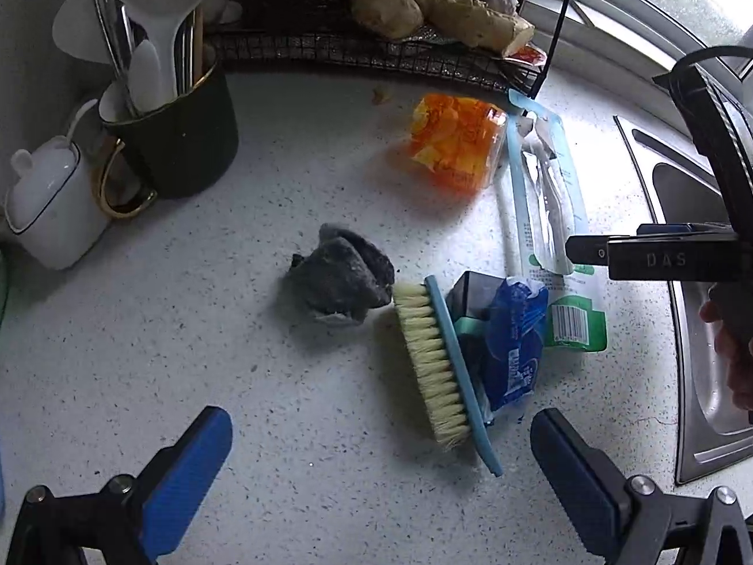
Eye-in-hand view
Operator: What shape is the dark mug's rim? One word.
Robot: round
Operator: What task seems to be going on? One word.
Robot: tidying
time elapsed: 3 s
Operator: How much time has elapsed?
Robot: 3 seconds have elapsed.
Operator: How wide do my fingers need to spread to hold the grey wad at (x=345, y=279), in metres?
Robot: Roughly 0.050 m.
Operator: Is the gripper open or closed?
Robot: wide open
